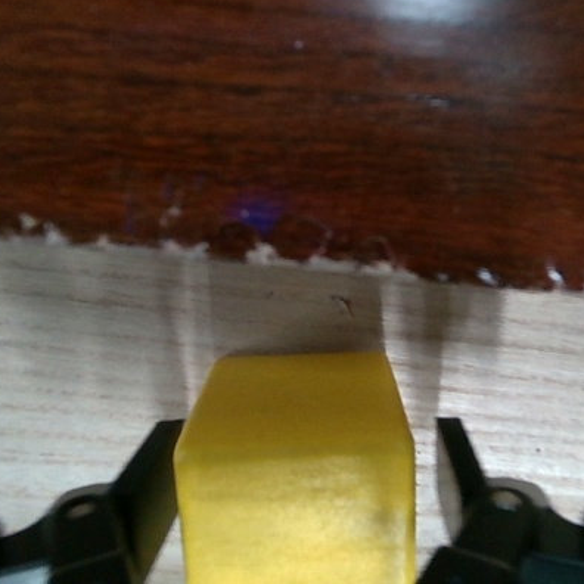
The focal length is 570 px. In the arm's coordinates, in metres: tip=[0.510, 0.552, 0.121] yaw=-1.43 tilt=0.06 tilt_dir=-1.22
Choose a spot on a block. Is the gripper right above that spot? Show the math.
Block: at (297, 459)
Going straight down, the gripper lands at: (309, 440)
Gap right in the picture ~ -0.002 m
Gap up in the picture ~ 0.021 m (as if seen from straight overhead; perspective puts the point's pixel below the landing spot)
Picture right, in the arm's axes = (cos(yaw), sin(yaw)) = (cos(-1.43), sin(-1.43)) = (0.140, -0.990)
Picture up, in the arm's axes = (-sin(yaw), cos(yaw)) = (0.990, 0.140)
Move = gap right * picture right + gap up * picture up = -0.002 * (0.140, -0.990) + 0.021 * (0.990, 0.140) = (0.021, 0.005) m
Goal = tip + move = (0.510, 0.552) + (0.021, 0.005) = (0.531, 0.557) m
Distance to move = sqrt(0.021**2 + 0.005**2) = 0.022 m
Lined up (within 0.02 m)? 0.022 >= 0.02, so no
